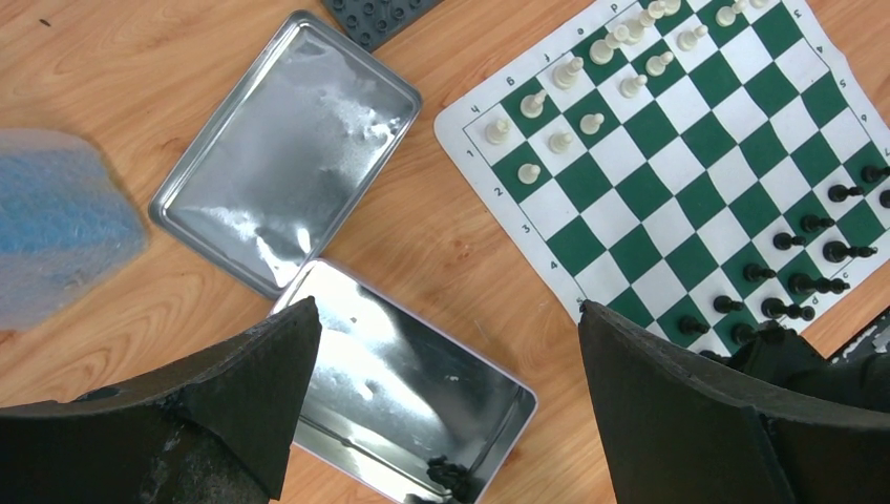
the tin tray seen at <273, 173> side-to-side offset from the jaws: left: 13.5 cm
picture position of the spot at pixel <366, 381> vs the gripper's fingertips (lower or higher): lower
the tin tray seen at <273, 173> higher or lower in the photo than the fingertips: higher
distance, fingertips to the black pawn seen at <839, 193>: 42.2 cm
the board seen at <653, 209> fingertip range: 28.8 cm
